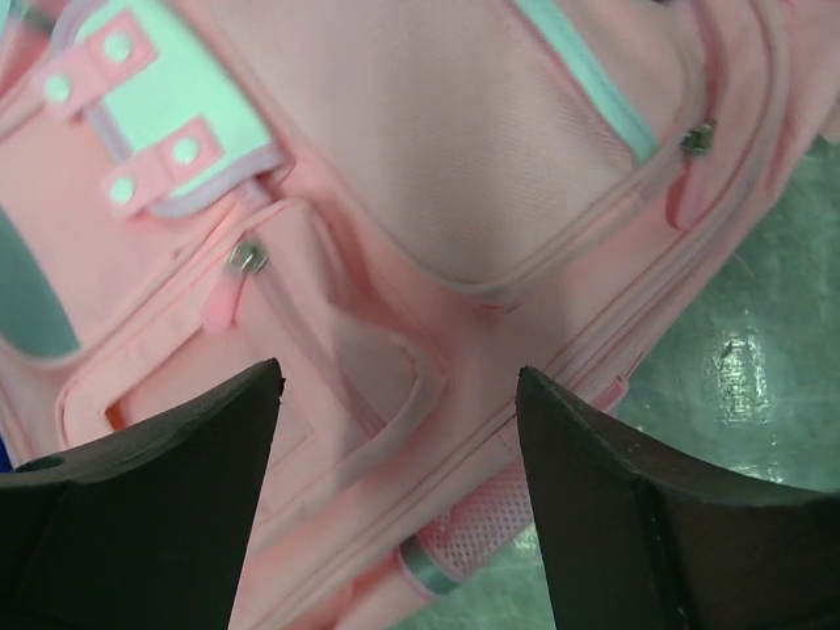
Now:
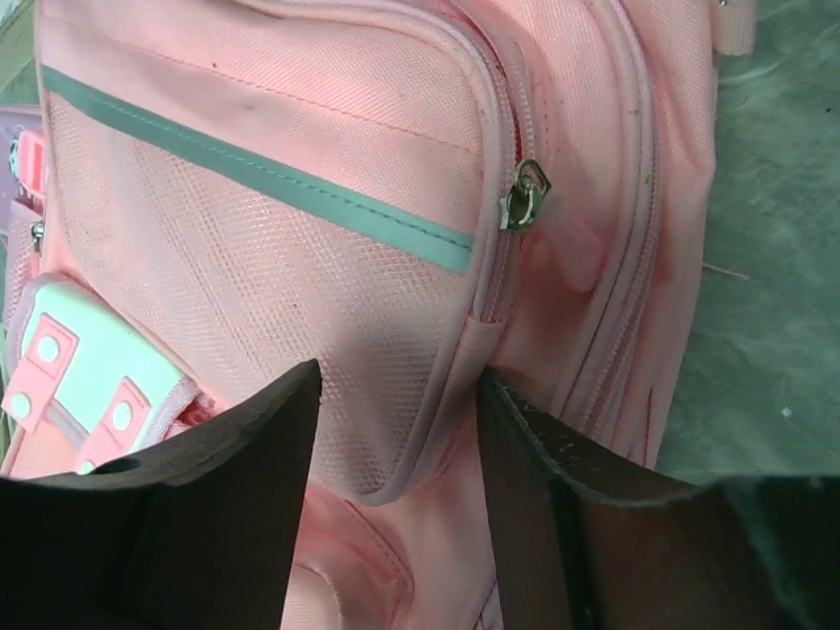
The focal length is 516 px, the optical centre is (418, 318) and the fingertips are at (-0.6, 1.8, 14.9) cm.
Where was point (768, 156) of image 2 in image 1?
[787, 212]
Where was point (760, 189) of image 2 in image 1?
[773, 230]
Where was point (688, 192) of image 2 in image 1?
[758, 208]
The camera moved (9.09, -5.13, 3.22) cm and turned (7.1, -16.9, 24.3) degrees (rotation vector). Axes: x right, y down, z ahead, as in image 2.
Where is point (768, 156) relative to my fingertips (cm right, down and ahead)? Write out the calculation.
Match in image 1: (787, 212)
Lens distortion: small
With the camera's turn undone = (787, 212) rotated by (-7.1, 16.9, -24.3) degrees = (963, 42)
Shift in x = 963 - 768 = 195 px
Pixels from centre = 963 - 418 = 545 px
Depth = (focal length * move right - pixels from centre * move ahead) / shift = (516 * 9.09 - 545 * 3.22) / 195 = (4690.44 - 1754.9) / 195 = 2935.54 / 195 = 15.1 cm
Right of the camera: about 10.4 cm
Down from the camera: about -4.8 cm
From the fingertips = (right, down, depth) - fingertips = (10.4, -4.8, 15.1) - (-0.6, 1.8, 14.9) = (11.0, -6.6, 0.2) cm
Between the fingers? no
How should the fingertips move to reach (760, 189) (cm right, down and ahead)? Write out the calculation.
Match in image 1: (773, 230)
Lens distortion: small
With the camera's turn undone = (773, 230) rotated by (-7.1, 16.9, -24.3) degrees = (956, 69)
Shift in x = 956 - 760 = 196 px
Pixels from centre = 956 - 418 = 538 px
Depth = (focal length * move right - pixels from centre * move ahead) / shift = (516 * 9.09 - 538 * 3.22) / 196 = (4690.44 - 1732.36) / 196 = 2958.08 / 196 = 15.1 cm
Right of the camera: about 10.2 cm
Down from the camera: about -3.8 cm
From the fingertips = (right, down, depth) - fingertips = (10.2, -3.8, 15.1) - (-0.6, 1.8, 14.9) = (10.8, -5.6, 0.2) cm
Between the fingers? no
